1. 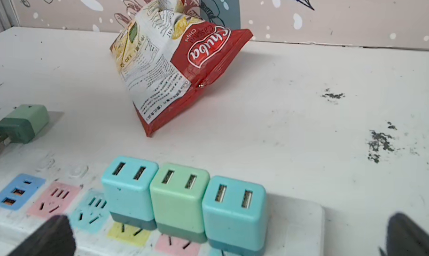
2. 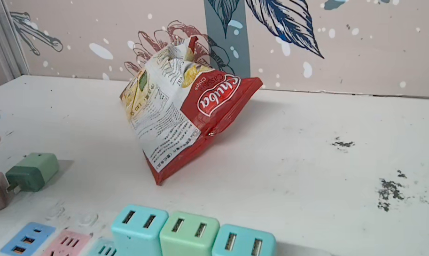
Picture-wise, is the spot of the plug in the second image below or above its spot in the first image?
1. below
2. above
1
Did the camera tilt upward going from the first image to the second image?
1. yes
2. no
1
